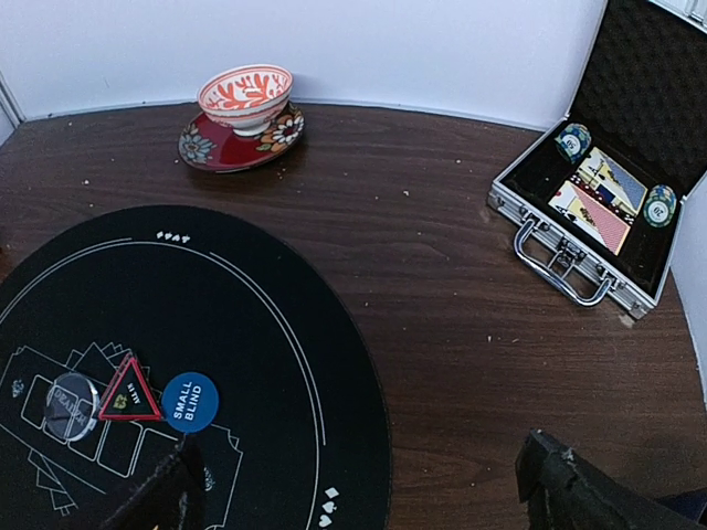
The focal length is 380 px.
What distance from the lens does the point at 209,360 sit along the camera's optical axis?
27.6cm

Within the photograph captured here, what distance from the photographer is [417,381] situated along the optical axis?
27.3 centimetres

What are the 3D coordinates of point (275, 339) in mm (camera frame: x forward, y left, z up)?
(288, 66, -61)

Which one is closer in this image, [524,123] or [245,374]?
[245,374]

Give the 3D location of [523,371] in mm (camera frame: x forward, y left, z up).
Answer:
(276, -133, -89)

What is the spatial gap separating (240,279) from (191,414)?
12.4cm

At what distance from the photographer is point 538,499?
8.0 centimetres

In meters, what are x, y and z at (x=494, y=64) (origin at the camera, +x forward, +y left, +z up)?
(0.424, -0.178, 0.260)

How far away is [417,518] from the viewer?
215 millimetres

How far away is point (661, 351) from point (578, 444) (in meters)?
0.143

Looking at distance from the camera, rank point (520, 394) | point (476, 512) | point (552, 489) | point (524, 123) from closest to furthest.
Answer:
1. point (552, 489)
2. point (476, 512)
3. point (520, 394)
4. point (524, 123)

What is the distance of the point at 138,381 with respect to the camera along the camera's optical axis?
258 mm

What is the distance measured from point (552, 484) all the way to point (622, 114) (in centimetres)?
47.8

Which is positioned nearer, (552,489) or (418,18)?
(552,489)

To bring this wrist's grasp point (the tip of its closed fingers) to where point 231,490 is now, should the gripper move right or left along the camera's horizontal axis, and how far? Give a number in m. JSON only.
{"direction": "left", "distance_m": 0.091}

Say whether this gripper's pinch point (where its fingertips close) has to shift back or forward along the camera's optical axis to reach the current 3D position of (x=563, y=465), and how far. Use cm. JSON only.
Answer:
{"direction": "back", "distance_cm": 2.2}

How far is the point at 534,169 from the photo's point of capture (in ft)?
1.241

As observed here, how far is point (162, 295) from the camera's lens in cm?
30.8

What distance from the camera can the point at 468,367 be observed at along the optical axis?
0.916 feet

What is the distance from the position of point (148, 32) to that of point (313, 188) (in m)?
0.373

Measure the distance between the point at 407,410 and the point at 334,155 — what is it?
288 mm

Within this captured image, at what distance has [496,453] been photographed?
24.0cm

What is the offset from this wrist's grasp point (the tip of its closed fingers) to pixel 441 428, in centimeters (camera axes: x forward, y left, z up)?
(16.0, -5.9, -6.8)

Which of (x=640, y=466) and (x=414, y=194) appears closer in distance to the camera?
(x=640, y=466)

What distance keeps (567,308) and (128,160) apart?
54.0 cm

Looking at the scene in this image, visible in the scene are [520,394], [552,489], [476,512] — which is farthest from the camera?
[520,394]

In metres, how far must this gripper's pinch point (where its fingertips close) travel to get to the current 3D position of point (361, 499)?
0.167
